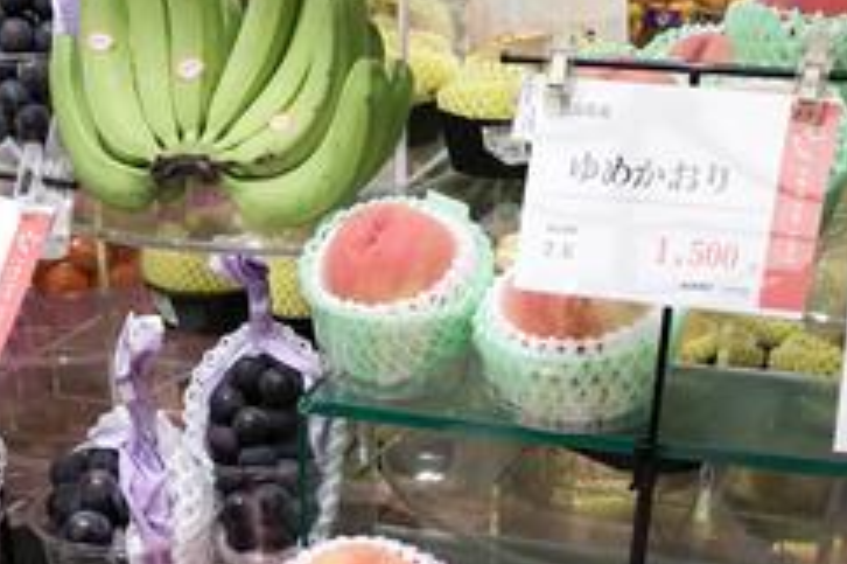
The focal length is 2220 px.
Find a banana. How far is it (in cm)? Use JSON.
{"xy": [89, 141], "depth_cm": 127.0}
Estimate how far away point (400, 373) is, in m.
1.153
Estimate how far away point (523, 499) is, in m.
1.265
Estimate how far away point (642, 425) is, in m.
1.099
